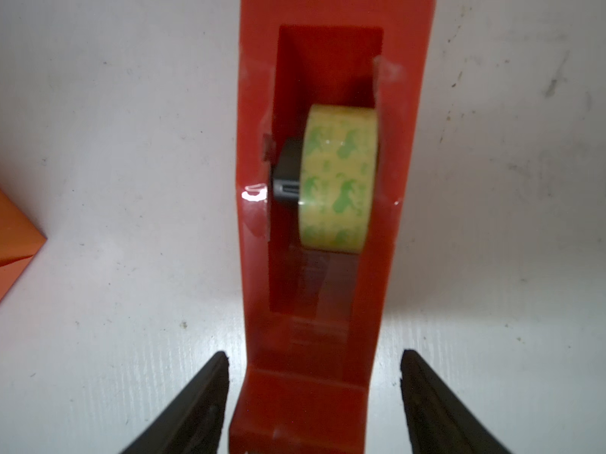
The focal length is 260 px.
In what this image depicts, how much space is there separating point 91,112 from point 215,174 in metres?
0.086

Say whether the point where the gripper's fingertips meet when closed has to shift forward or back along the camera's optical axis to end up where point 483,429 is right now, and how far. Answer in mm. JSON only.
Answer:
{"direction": "back", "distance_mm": 30}

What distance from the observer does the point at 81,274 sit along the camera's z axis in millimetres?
166

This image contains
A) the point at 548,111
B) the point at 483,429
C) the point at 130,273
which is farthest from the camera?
the point at 130,273

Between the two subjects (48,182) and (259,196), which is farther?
(48,182)

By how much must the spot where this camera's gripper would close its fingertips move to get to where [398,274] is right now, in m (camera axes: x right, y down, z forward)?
(0.049, -0.024, 0.042)

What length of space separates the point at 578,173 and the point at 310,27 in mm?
148

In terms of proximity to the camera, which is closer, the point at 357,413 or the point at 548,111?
the point at 357,413

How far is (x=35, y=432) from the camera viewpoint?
0.180 meters

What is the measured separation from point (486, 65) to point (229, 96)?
0.136m

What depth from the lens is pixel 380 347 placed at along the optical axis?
0.142m

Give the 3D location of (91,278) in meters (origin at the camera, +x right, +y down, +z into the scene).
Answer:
(-0.131, 0.030, 0.165)

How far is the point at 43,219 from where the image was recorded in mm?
167

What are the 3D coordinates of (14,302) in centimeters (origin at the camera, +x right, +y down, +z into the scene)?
(-18.6, 4.6, 17.5)

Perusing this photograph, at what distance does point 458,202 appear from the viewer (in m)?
0.130

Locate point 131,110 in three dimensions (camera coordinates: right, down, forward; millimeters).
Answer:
(-101, -65, 153)

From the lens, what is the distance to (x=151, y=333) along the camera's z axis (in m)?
0.162

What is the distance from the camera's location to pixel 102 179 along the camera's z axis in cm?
15.9

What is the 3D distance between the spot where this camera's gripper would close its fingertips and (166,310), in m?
0.107

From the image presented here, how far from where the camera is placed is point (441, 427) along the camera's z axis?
0.072 m

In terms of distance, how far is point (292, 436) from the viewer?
7.9cm

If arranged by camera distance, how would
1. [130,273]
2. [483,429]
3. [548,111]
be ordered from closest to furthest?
[483,429] → [548,111] → [130,273]

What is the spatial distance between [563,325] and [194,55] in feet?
0.794

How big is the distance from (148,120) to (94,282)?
99 mm

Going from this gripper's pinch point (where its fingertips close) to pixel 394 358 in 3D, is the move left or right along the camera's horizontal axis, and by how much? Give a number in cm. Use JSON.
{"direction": "right", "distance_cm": 4.8}
